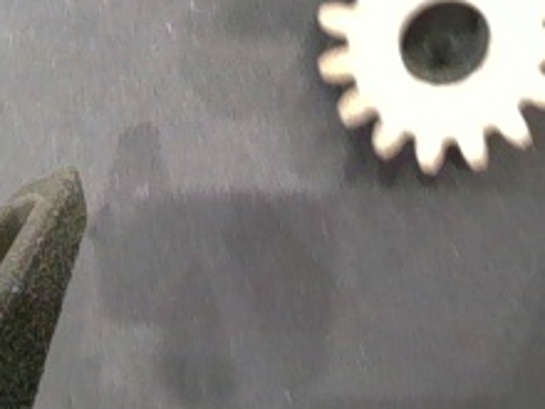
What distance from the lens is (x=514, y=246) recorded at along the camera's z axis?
16.6 centimetres

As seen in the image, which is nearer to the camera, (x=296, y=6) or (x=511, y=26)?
(x=511, y=26)

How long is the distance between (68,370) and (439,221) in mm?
94

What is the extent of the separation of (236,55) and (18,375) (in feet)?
0.272

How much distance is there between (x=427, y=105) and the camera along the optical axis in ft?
0.439

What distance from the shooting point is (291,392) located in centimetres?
18.6

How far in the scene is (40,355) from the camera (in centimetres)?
11.0

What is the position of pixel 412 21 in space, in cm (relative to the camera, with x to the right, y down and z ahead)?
(2.3, -3.1, 13.4)

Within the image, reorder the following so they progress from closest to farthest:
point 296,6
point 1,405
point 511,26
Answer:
1. point 1,405
2. point 511,26
3. point 296,6

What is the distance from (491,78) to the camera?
0.131 meters

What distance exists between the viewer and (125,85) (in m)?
0.167

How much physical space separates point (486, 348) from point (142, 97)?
0.092 metres

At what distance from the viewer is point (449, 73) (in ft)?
0.480

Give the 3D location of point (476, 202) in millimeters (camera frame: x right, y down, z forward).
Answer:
(42, 0, 164)

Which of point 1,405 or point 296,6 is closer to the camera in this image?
point 1,405

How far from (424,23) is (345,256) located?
52 mm

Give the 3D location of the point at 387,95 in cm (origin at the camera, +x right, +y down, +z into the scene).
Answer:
(1.9, -1.8, 13.5)

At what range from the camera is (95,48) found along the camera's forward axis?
16.6cm

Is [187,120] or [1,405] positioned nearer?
[1,405]

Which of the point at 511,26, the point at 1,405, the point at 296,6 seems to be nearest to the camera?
the point at 1,405

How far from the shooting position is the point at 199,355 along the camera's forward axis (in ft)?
0.610

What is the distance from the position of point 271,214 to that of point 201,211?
0.015m

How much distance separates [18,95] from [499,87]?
99mm
